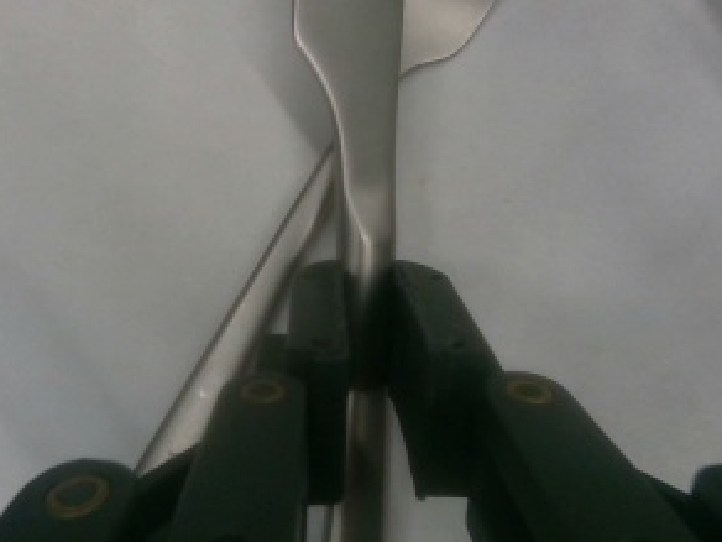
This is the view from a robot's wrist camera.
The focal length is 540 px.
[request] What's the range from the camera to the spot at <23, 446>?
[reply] About 115 mm.
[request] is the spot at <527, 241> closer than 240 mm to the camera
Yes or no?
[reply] Yes.
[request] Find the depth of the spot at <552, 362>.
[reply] About 119 mm.
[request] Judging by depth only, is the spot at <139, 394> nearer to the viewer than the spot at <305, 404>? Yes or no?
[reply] No.
